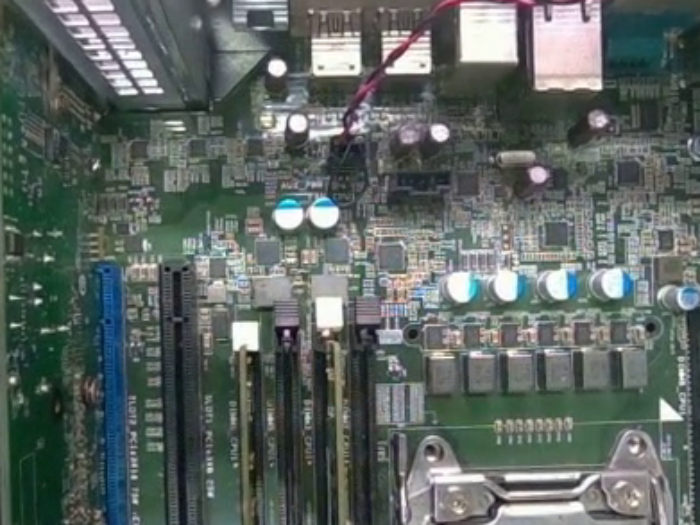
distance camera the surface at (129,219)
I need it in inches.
7.5 inches
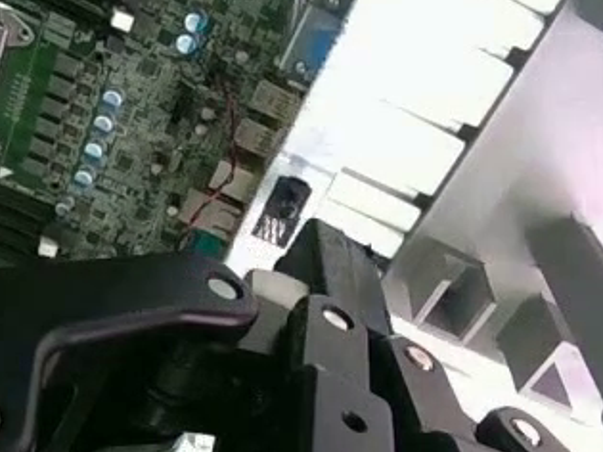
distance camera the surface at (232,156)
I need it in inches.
12.9 inches
